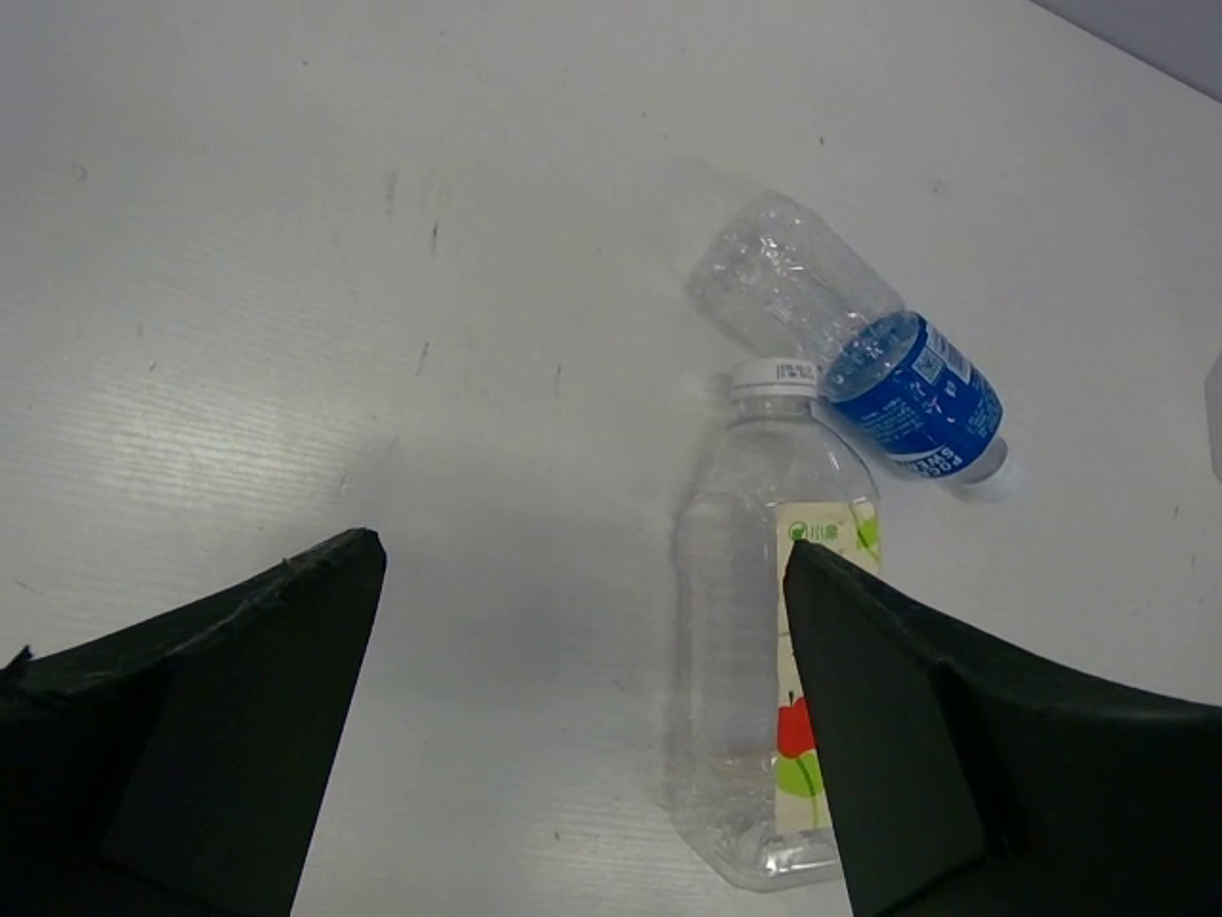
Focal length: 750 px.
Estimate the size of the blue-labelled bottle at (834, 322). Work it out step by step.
Real span: about 19.4 cm
Edges: (720, 233), (1010, 460)
Span in pixels = sqrt((1010 - 720)^2 + (460 - 233)^2) = 368 px
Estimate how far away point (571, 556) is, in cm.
36.1
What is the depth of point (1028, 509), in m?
0.456
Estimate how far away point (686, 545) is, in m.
0.380
